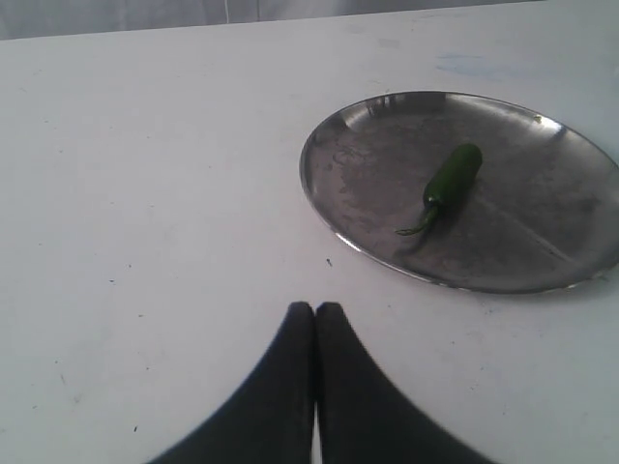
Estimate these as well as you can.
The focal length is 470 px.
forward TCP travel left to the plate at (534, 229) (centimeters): 20.9
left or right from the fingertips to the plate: right
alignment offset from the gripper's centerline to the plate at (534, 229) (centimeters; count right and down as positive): [15.7, 5.8]
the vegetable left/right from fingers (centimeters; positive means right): 10.5
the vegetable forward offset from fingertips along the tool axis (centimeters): 23.6
